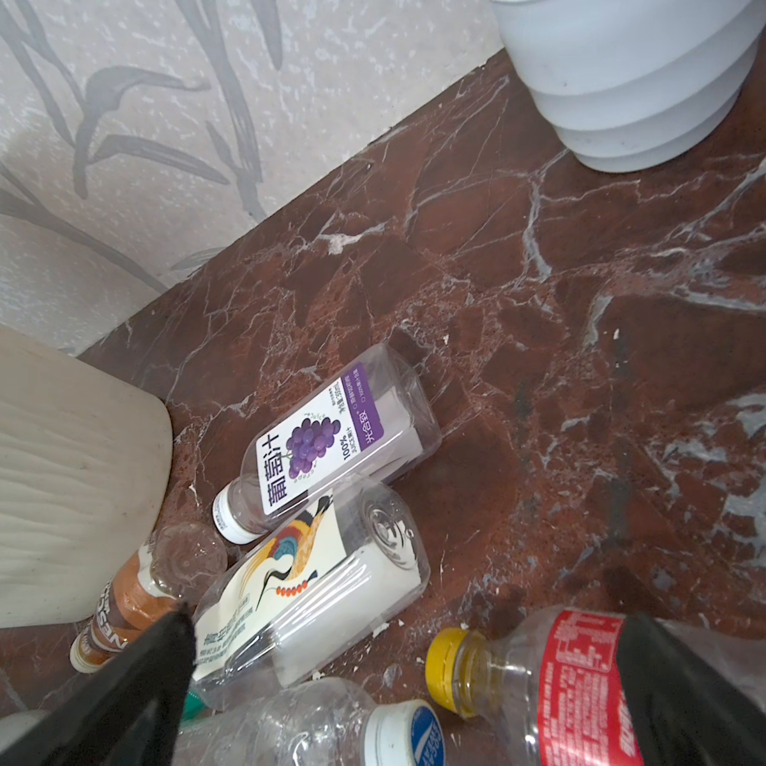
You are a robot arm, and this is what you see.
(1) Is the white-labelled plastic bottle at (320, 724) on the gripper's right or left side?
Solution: Left
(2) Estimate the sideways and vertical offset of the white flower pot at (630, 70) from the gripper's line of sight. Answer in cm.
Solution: Right: 10.3 cm / up: 11.8 cm
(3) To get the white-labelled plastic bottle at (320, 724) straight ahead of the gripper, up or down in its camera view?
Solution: Down
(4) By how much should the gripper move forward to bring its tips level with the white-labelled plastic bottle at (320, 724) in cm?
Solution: 4.4 cm
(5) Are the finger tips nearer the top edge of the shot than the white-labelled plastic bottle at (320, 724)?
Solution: Yes
